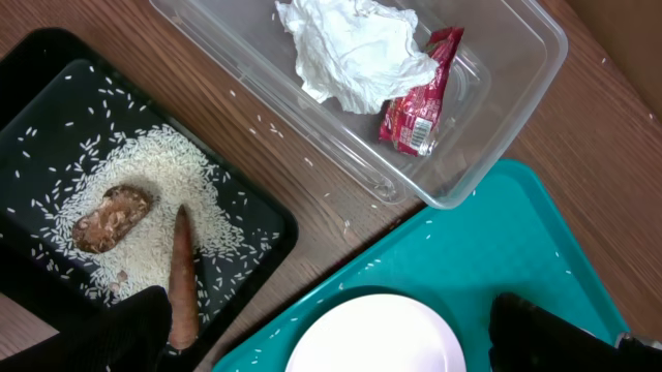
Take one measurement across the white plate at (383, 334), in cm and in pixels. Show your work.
True size: about 15.3 cm
Edge pixels: (305, 333), (453, 333)
Apparent size = 453 - 305 = 148 px
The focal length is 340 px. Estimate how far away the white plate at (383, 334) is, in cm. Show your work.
Depth = focal length * true size / apparent size = 340 * 15.3 / 148 = 35.1 cm
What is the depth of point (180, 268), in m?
0.29
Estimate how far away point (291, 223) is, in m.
0.33
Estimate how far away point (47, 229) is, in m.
0.29
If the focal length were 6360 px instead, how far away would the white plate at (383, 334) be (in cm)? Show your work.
Depth = focal length * true size / apparent size = 6360 * 15.3 / 148 = 657.5 cm
